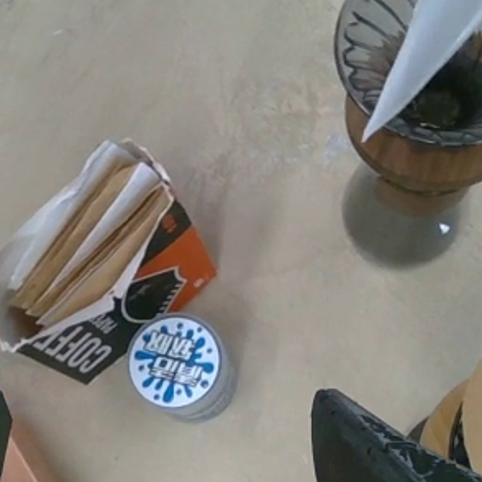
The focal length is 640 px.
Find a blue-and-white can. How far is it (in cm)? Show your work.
Position in the image: (182, 371)
Edges: (137, 391), (223, 348)
Apparent size = √((223 - 137)² + (391 - 348)²) = 96 px
True size ≈ 6.2 cm
Depth = focal length · true size / apparent size = 640 · 6.2 / 96 = 41.3 cm
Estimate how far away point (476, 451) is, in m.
0.224
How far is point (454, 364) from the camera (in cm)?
44.5
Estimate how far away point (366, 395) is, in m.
0.450
